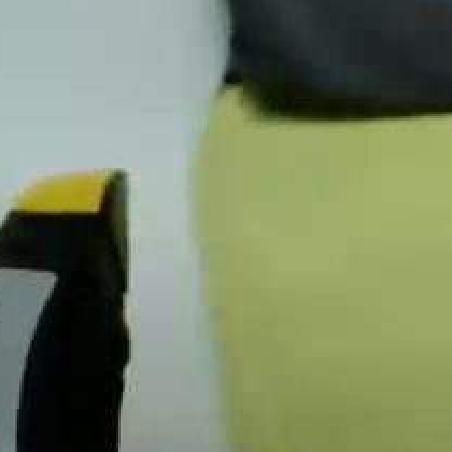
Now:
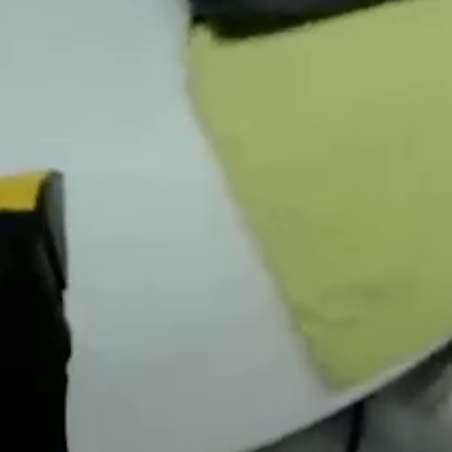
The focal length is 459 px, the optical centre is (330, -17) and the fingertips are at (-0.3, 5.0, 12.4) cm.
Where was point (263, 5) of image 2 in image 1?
[317, 76]
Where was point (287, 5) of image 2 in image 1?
[346, 83]
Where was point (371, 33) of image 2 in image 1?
[440, 143]
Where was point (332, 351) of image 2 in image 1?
out of view
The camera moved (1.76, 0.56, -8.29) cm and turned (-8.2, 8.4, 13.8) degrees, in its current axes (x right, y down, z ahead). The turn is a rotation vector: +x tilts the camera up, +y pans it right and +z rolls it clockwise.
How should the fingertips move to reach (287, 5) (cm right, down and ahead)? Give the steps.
In image 1: (346, 83)
Lens distortion: too large to triangulate
Depth: about 33.7 cm
Right of the camera = (x - centre x) * depth / focal length = (287 - 330) * 33.7 / 459 = -3.2 cm
Down from the camera = (y - centre y) * depth / focal length = (5 - (-17)) * 33.7 / 459 = 1.6 cm
Offset = (right, down, depth) - fingertips = (-3.2, 1.6, 33.7) - (-0.3, 5.0, 12.4) = (-2.9, -3.4, 21.3) cm
Would the fingertips close on that exact spot? no
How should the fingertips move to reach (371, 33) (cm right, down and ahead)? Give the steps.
In image 1: (440, 143)
Lens distortion: too large to triangulate
Depth: about 35.7 cm
Right of the camera = (x - centre x) * depth / focal length = (371 - 330) * 35.7 / 459 = 3.2 cm
Down from the camera = (y - centre y) * depth / focal length = (33 - (-17)) * 35.7 / 459 = 3.9 cm
Offset = (right, down, depth) - fingertips = (3.2, 3.9, 35.7) - (-0.3, 5.0, 12.4) = (3.5, -1.1, 23.3) cm
Would the fingertips close on that exact spot? no
